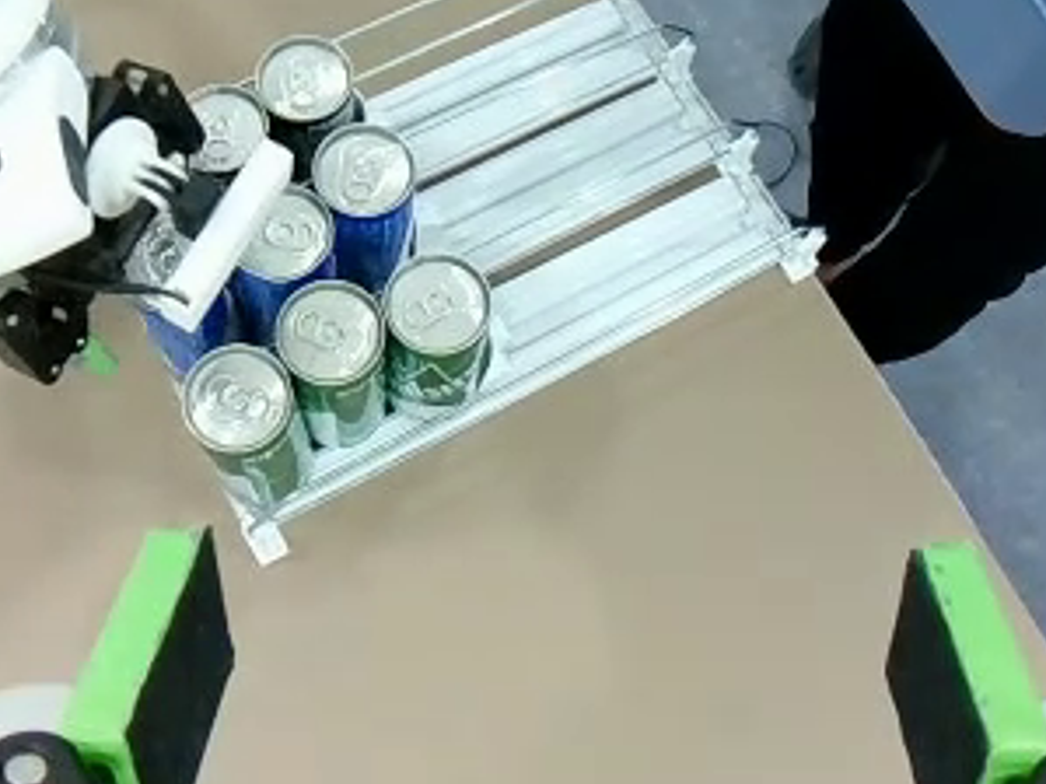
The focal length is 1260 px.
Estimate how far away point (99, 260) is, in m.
0.469
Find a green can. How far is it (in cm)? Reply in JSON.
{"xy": [239, 404], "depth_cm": 56.4}
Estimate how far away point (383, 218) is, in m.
0.612
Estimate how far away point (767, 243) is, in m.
0.772
